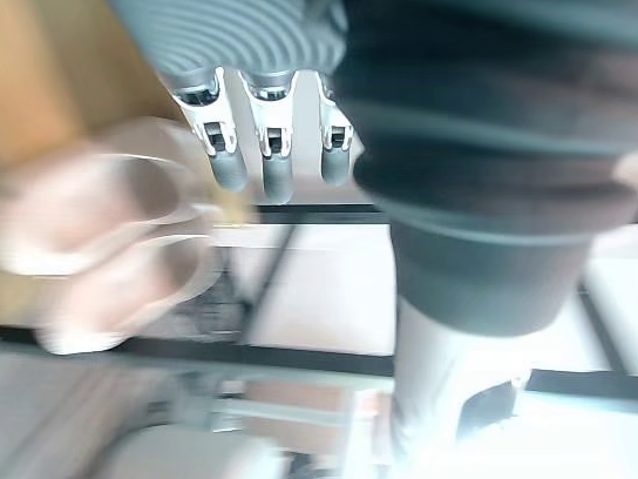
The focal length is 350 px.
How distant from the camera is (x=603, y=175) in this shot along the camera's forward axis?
6.3 centimetres

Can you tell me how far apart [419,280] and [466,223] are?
0.05 metres

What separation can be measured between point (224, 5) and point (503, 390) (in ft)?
0.65

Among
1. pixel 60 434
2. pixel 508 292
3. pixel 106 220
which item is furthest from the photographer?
pixel 60 434

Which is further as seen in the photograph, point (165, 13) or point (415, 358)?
point (415, 358)

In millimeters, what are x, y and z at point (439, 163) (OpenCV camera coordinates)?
(23, -14, 67)

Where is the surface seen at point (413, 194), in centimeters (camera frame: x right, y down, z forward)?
(1.9, -0.9, 7.0)

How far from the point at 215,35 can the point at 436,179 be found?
49 mm

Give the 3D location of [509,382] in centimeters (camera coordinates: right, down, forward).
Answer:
(8.6, 6.4, 16.1)

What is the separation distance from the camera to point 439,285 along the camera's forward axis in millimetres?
106

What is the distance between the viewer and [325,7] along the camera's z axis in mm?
53

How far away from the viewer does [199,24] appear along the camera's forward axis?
0.201ft

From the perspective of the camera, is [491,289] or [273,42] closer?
[273,42]

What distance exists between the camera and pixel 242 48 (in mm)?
68

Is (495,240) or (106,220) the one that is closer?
(495,240)

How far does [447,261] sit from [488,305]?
0.090 ft

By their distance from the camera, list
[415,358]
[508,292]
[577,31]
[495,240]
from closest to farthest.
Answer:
[577,31], [495,240], [508,292], [415,358]

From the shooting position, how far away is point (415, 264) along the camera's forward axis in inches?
4.14

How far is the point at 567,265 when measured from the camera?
0.10 metres

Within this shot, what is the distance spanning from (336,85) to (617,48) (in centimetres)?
4.2

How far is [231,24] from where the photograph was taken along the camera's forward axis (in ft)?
0.20

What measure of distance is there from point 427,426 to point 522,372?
0.05m

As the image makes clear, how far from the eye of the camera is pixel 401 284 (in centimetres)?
11.9
